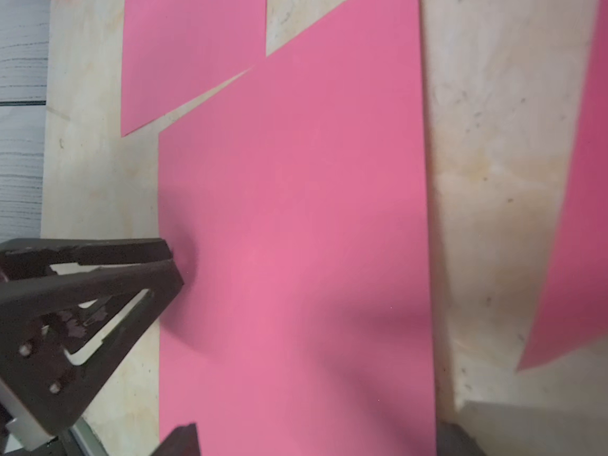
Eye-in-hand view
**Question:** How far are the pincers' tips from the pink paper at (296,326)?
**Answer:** 4.4 centimetres

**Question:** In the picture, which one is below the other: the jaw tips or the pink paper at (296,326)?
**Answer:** the jaw tips

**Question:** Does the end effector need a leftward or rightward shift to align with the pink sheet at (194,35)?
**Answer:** left

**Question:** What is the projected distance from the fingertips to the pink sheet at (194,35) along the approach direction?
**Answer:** 15.8 centimetres

